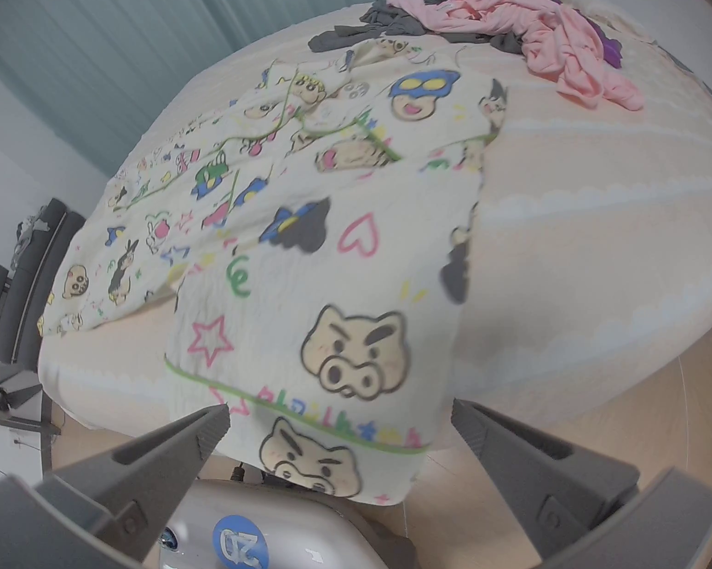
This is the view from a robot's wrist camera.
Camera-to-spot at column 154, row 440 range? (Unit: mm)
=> Relative to the camera, the spot at column 154, row 440 sits at a depth of 44 millimetres.
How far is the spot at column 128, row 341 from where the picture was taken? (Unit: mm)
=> The distance from the camera to the spot at column 128, row 341 comes out to 141 millimetres.
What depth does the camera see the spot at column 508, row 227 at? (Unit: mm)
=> The distance from the camera to the spot at column 508, row 227 comes out to 113 millimetres.
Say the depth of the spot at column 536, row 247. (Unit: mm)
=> The spot at column 536, row 247 lies at roughly 105 millimetres from the camera.
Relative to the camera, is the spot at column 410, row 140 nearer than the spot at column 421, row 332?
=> no
